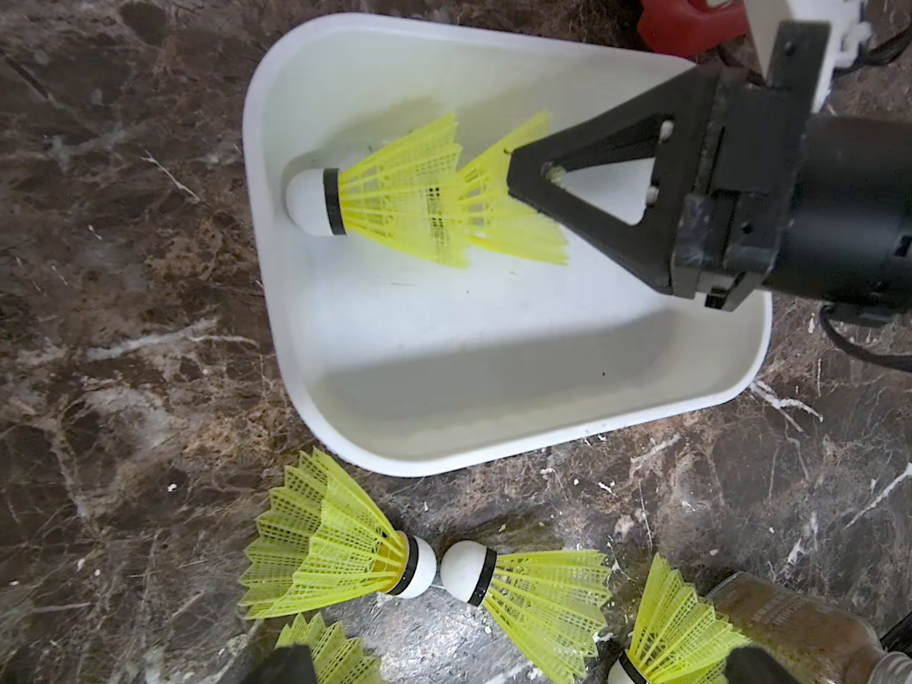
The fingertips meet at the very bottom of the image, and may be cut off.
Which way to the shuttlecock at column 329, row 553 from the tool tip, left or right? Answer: left
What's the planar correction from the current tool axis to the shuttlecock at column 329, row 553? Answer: 7.0 cm to the left, then 4.8 cm down
